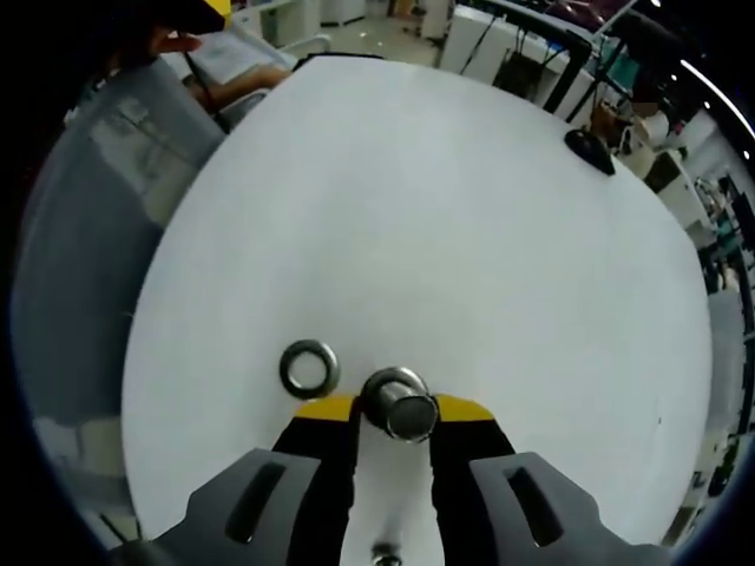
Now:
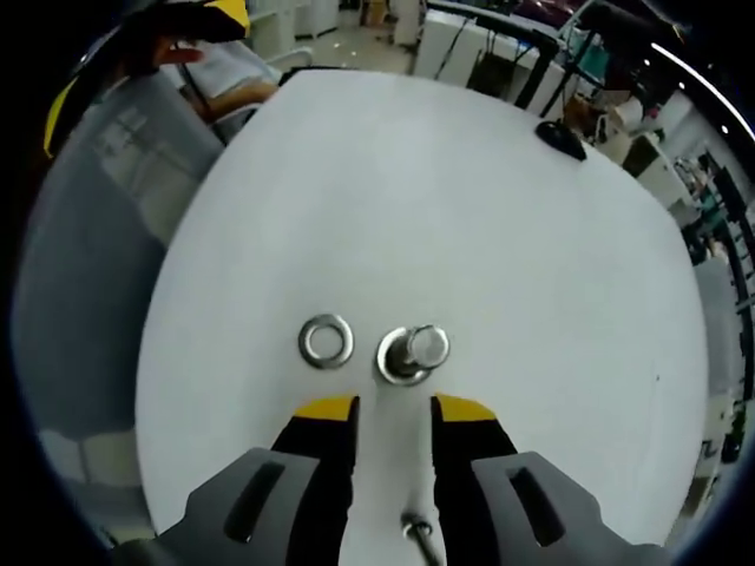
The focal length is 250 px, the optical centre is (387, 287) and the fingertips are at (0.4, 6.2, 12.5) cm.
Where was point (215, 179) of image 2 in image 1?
[214, 169]
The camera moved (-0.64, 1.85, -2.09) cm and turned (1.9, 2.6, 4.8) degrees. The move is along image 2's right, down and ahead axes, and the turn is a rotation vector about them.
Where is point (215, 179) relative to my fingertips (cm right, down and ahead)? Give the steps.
Match in image 1: (214, 169)
Lens distortion: too large to triangulate
Depth ≈ 19.3 cm
Right of the camera ≈ -17.6 cm
Down from the camera ≈ -11.0 cm
Offset = (right, down, depth) − fingertips = (-17.6, -11.0, 19.3) − (0.4, 6.2, 12.5) = (-18.0, -17.2, 6.8) cm
Between the fingers? no
